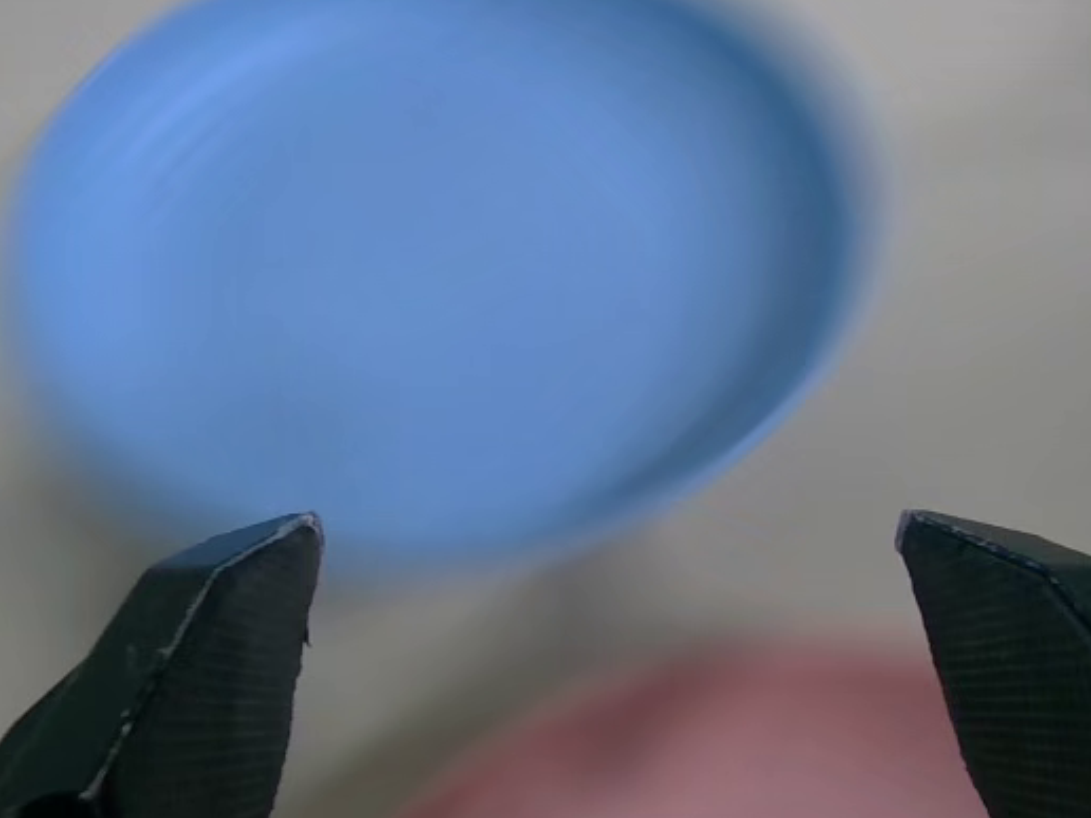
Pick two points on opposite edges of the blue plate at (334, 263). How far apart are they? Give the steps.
Physical size ≈ 18.9 cm
Edges: (11, 263), (861, 263)
Apparent size = 861 − 11 = 850 px
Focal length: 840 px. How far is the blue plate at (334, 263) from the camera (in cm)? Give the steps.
Depth = focal length × physical size ÷ apparent size = 840 × 18.9 ÷ 850 = 18.7 cm
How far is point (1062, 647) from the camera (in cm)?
7.2
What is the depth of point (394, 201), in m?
0.211
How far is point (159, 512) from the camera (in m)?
0.164
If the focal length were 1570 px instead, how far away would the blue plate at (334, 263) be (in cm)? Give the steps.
Depth = focal length × physical size ÷ apparent size = 1570 × 18.9 ÷ 850 = 34.9 cm
